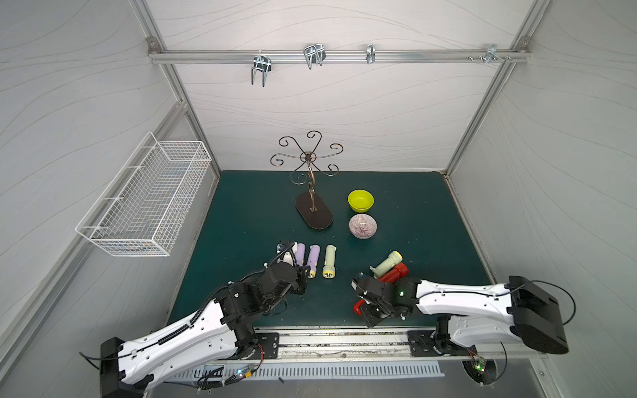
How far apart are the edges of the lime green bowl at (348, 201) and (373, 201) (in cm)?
11.5
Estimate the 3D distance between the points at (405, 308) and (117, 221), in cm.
75.0
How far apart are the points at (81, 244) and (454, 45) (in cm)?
119.0
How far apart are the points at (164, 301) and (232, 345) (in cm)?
39.2
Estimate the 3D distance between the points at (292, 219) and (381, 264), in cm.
41.9
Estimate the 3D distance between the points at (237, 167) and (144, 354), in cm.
89.9
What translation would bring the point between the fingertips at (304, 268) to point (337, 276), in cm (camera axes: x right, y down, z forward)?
11.0, 6.7, 12.4
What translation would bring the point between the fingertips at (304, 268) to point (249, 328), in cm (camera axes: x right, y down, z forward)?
-14.5, 14.1, -8.4
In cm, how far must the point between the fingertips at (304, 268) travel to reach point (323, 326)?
22.4
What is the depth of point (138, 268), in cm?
73.1
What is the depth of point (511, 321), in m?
0.42
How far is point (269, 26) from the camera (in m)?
0.78
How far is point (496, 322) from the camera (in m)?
0.47
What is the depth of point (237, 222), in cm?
103.8
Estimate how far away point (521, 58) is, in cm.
80.7
